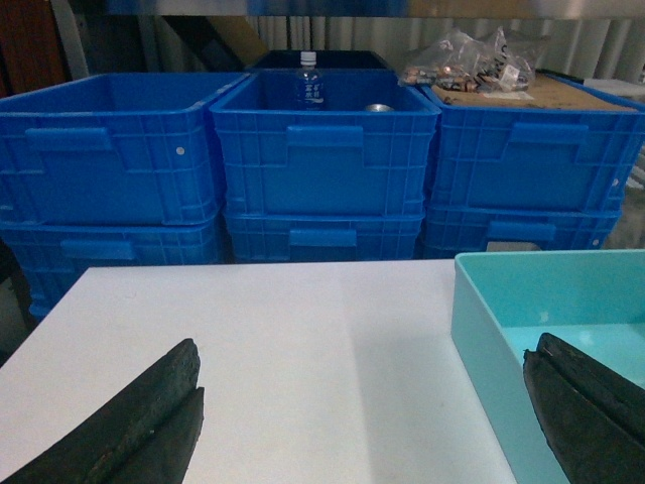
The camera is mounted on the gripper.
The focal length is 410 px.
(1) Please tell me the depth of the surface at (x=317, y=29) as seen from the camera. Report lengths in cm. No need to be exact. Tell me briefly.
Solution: About 189 cm.
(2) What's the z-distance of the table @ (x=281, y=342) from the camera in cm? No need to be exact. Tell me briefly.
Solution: 46 cm from the camera.
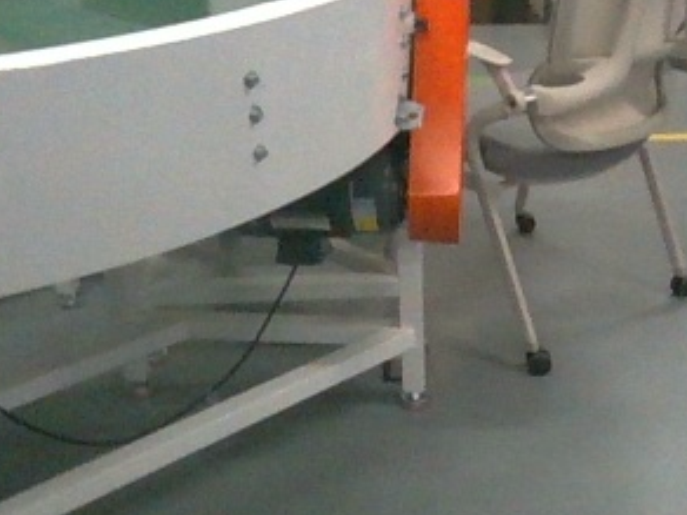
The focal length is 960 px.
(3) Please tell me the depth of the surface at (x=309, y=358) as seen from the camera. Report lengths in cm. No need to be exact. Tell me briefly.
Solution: About 191 cm.
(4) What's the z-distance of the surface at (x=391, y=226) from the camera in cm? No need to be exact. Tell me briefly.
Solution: 155 cm from the camera.
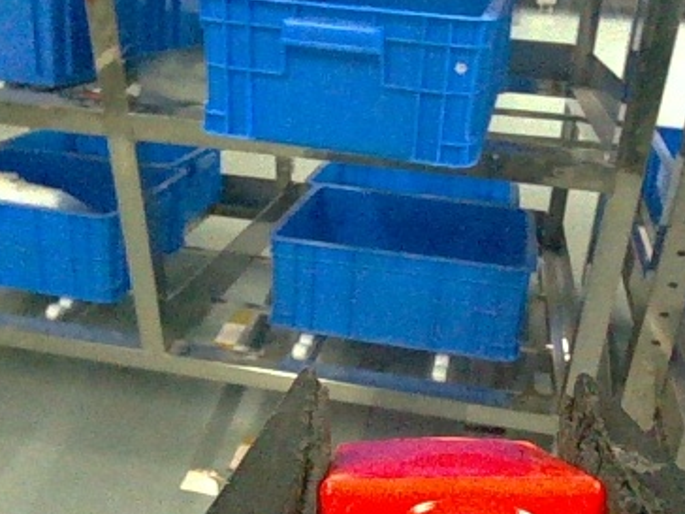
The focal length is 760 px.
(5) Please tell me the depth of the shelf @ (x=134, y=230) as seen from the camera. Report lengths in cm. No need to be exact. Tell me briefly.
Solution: About 110 cm.
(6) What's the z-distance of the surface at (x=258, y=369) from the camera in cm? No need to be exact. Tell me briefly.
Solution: 120 cm from the camera.
